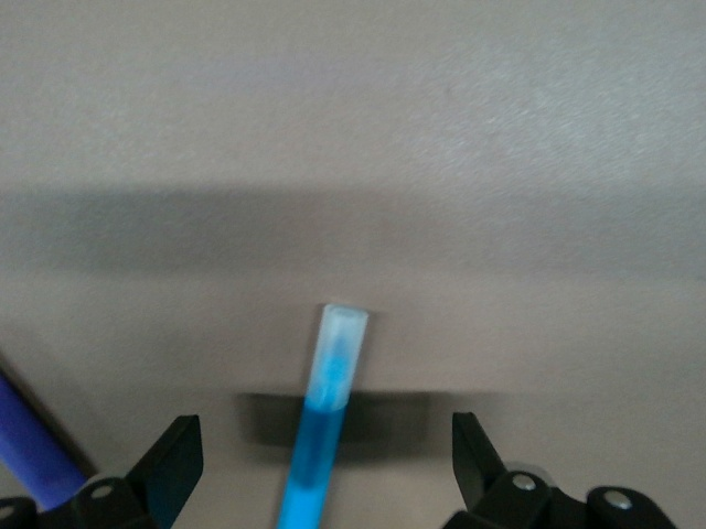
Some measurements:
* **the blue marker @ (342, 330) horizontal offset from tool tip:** 0.6 cm to the right.
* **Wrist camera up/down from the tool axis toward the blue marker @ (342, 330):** Up.
